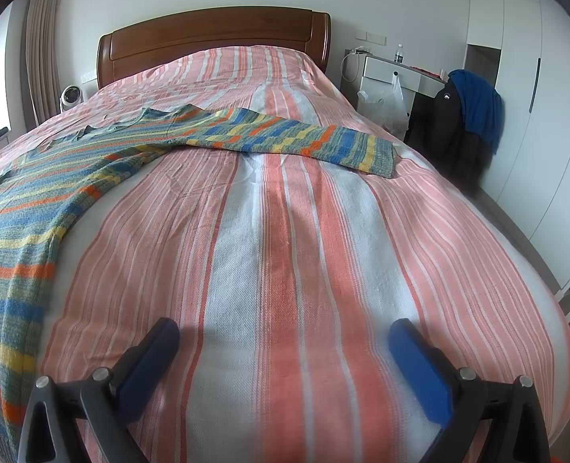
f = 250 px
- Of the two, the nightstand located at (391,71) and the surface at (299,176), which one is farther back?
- The nightstand located at (391,71)
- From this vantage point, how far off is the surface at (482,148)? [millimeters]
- About 1291 mm
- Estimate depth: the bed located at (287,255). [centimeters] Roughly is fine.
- About 13 cm
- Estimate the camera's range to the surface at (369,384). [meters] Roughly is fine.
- About 0.08 m
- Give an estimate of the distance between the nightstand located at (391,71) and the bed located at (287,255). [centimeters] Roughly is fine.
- About 164 cm
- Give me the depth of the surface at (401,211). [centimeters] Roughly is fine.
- About 16 cm
